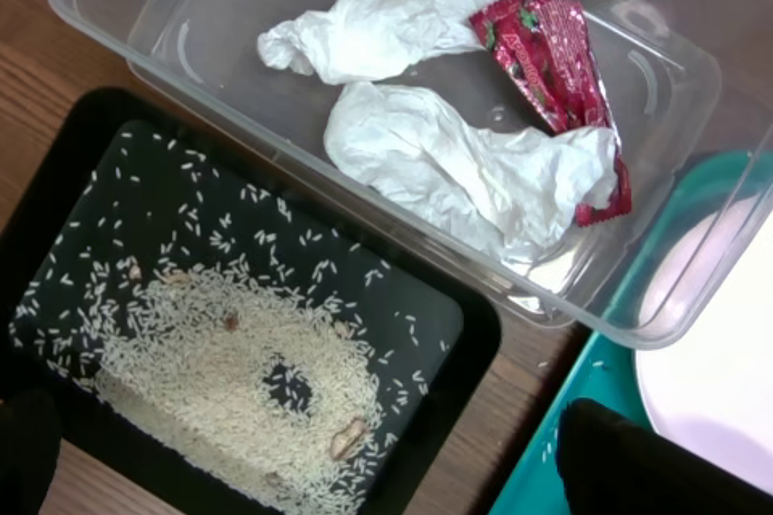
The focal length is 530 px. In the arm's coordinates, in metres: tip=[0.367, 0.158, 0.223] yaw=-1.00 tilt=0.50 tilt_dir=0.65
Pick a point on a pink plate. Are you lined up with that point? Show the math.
Pink plate: at (730, 385)
Going straight down, the gripper lands at: (326, 306)
Error right in the picture ≈ 0.238 m
Error up in the picture ≈ -0.044 m
Picture right, in the arm's axes = (cos(yaw), sin(yaw)) = (cos(-1.00), sin(-1.00)) = (0.540, -0.841)
Picture up, in the arm's axes = (-sin(yaw), cos(yaw)) = (0.841, 0.540)
Move = error right × picture right + error up × picture up = 0.238 × (0.540, -0.841) + (-0.044) × (0.841, 0.540) = (0.092, -0.224) m
Target = tip + move = (0.367, 0.158) + (0.092, -0.224) = (0.459, -0.066) m
Distance to move = √(0.092² + (-0.224)²) = 0.242 m
Lined up (within 0.02 m)? 0.242 ≥ 0.02, so no
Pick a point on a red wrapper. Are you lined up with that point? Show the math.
Red wrapper: at (529, 26)
Going straight down, the gripper lands at: (326, 306)
Error right in the picture ≈ 0.109 m
Error up in the picture ≈ 0.155 m
Picture right, in the arm's axes = (cos(yaw), sin(yaw)) = (cos(-1.00), sin(-1.00)) = (0.540, -0.841)
Picture up, in the arm's axes = (-sin(yaw), cos(yaw)) = (0.841, 0.540)
Move = error right × picture right + error up × picture up = 0.109 × (0.540, -0.841) + 0.155 × (0.841, 0.540) = (0.189, -0.008) m
Target = tip + move = (0.367, 0.158) + (0.189, -0.008) = (0.556, 0.150) m
Distance to move = √(0.189² + (-0.008)²) = 0.189 m
Lined up (within 0.02 m)? 0.189 ≥ 0.02, so no
